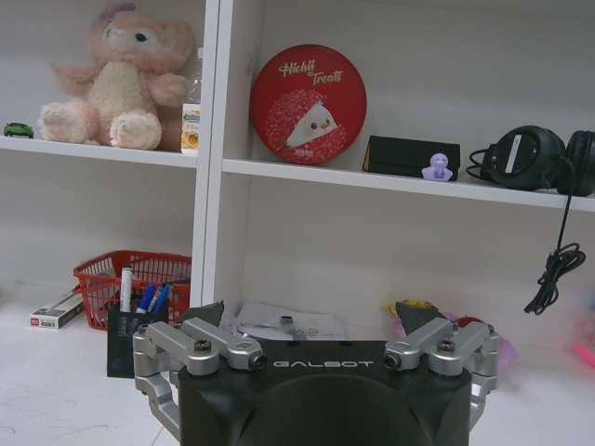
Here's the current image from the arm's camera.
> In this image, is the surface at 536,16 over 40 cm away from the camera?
yes
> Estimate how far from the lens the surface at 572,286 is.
From the lens, the surface at 572,286 is about 79.0 cm away.
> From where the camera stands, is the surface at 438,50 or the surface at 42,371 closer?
Between the surface at 438,50 and the surface at 42,371, the one that comes first in depth is the surface at 42,371.
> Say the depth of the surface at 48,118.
In camera coordinates, the surface at 48,118 has a depth of 57.5 cm.
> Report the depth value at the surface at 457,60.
The surface at 457,60 lies at roughly 71.7 cm from the camera.
